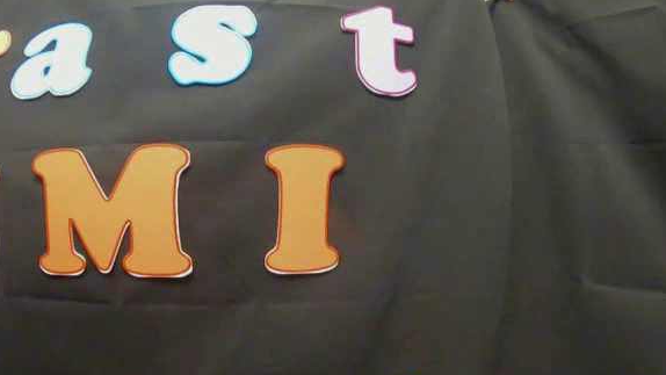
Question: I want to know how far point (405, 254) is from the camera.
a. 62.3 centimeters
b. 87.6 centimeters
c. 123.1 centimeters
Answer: b. 87.6 centimeters

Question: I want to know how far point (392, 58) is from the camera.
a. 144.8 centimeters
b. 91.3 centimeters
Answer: b. 91.3 centimeters

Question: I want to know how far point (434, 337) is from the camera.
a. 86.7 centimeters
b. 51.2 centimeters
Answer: a. 86.7 centimeters

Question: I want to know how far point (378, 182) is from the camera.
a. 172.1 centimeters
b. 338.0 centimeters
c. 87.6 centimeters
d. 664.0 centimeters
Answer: c. 87.6 centimeters

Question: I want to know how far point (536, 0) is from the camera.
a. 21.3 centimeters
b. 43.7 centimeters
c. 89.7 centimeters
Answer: c. 89.7 centimeters

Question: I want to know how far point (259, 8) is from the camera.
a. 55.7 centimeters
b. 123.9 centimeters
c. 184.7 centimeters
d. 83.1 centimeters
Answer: d. 83.1 centimeters

